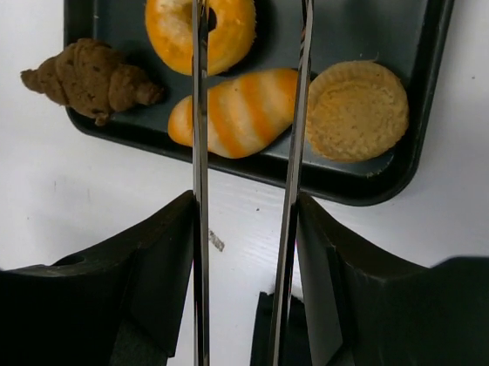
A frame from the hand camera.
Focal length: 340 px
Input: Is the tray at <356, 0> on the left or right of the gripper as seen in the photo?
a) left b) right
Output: b)
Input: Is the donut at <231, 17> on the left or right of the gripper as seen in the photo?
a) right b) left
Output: b)
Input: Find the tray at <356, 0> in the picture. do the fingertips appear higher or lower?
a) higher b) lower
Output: b)
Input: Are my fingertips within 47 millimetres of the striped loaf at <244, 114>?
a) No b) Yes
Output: a)
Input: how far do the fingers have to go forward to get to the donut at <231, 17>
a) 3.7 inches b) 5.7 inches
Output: b)
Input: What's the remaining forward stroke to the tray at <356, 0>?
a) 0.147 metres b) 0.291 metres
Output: a)
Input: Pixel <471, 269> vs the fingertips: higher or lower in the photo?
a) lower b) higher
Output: a)
